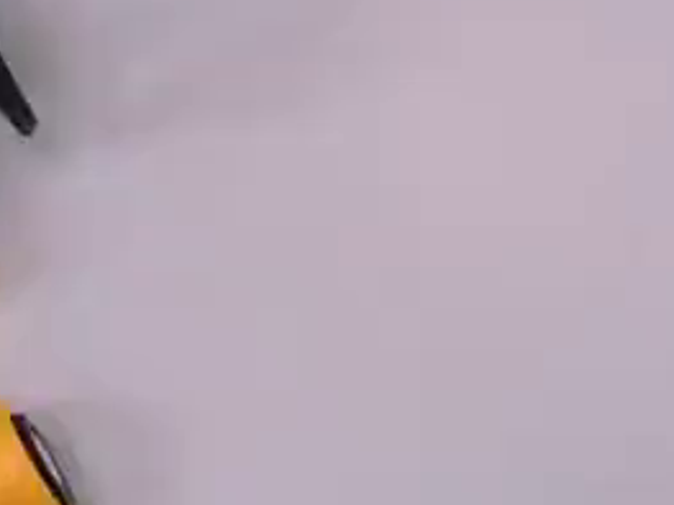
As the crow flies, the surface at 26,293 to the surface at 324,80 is 4.5 in.
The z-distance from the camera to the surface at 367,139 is 12.7 in.
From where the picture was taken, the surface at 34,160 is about 12.9 in away.
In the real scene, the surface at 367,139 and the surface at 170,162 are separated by 2.5 in, point to point.
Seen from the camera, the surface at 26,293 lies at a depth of 11.9 in.
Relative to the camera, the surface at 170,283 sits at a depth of 11.9 in.
